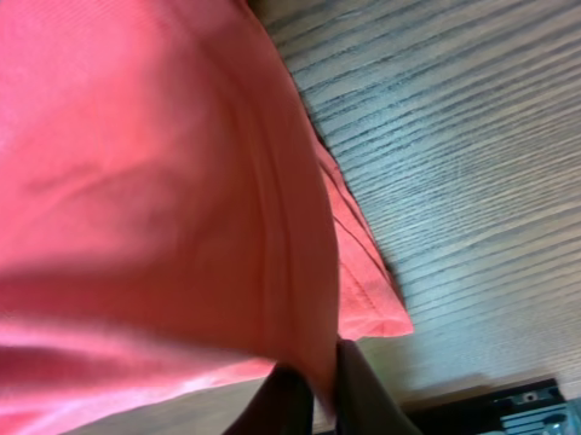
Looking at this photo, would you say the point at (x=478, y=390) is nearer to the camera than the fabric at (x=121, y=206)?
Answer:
No.
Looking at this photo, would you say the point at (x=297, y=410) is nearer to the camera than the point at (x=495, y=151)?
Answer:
Yes.
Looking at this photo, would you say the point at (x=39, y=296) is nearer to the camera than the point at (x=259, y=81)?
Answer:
No.
